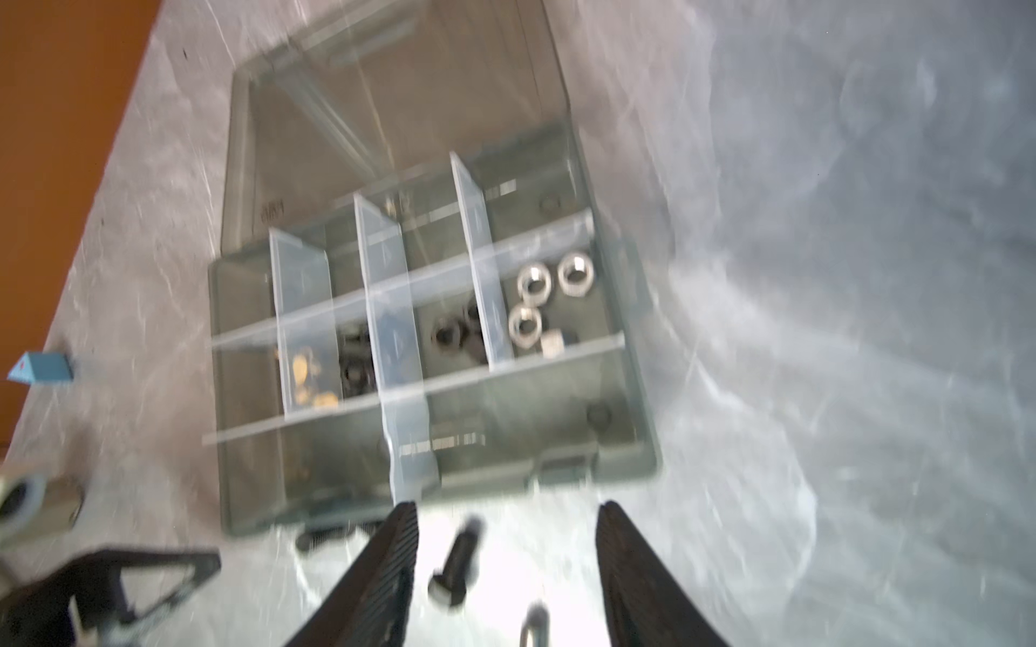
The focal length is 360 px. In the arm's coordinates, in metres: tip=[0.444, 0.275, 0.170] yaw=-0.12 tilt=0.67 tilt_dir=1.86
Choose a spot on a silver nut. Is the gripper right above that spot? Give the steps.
Silver nut: pixel (577, 266)
Where the gripper would land: (573, 429)
Gap right in the image ≈ 0.007 m
Gap up in the image ≈ 0.103 m
Image right, in the arm's axes = (cos(yaw), sin(yaw)) = (cos(-0.12), sin(-0.12)) = (0.993, -0.120)
Image up, in the arm's axes = (-sin(yaw), cos(yaw)) = (0.120, 0.993)
Move = gap right × image right + gap up × image up = 0.007 × (0.993, -0.120) + 0.103 × (0.120, 0.993) = (0.019, 0.101) m
New position = tip + move = (0.444, 0.275) + (0.019, 0.101) = (0.463, 0.376) m
Distance to move = √(0.019² + 0.101²) = 0.103 m
Lined up (within 0.02 m)? 0.103 ≥ 0.02, so no
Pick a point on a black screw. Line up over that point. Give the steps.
Black screw: pixel (448, 585)
Where the gripper would land: (573, 429)
Gap right in the image ≈ -0.082 m
Gap up in the image ≈ -0.091 m
Image right, in the arm's axes = (cos(yaw), sin(yaw)) = (cos(-0.12), sin(-0.12)) = (0.993, -0.120)
Image up, in the arm's axes = (-sin(yaw), cos(yaw)) = (0.120, 0.993)
Move = gap right × image right + gap up × image up = -0.082 × (0.993, -0.120) + (-0.091) × (0.120, 0.993) = (-0.092, -0.081) m
New position = tip + move = (0.444, 0.275) + (-0.092, -0.081) = (0.352, 0.194) m
Distance to move = √((-0.092)² + (-0.081)²) = 0.123 m
Lined up before the move (within 0.02 m)? 0.123 ≥ 0.02, so no
